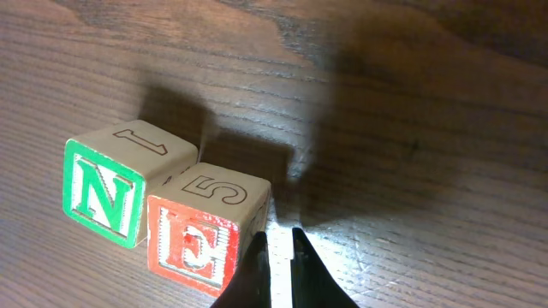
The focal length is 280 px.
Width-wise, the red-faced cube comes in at 0.032 meters.
